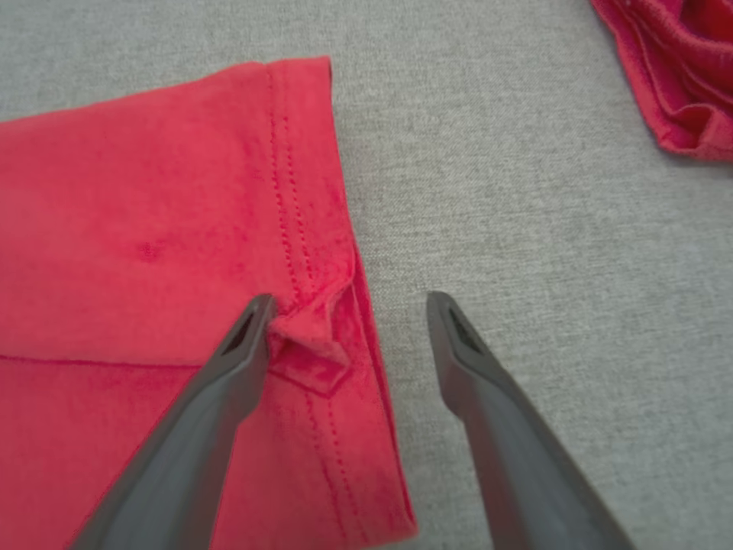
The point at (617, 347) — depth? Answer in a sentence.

The point at (617, 347) sits about 11.5 cm away.

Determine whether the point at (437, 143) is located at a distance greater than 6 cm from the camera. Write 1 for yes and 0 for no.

1

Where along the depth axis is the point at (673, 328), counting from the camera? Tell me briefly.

11.9 cm or so.

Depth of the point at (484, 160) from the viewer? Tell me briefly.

Depth: 13.1 cm.

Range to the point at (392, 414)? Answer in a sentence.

I'd estimate 10.4 cm.

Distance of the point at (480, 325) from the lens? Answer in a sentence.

I'd say 11.4 cm.

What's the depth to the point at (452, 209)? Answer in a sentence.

Its depth is about 12.5 cm.

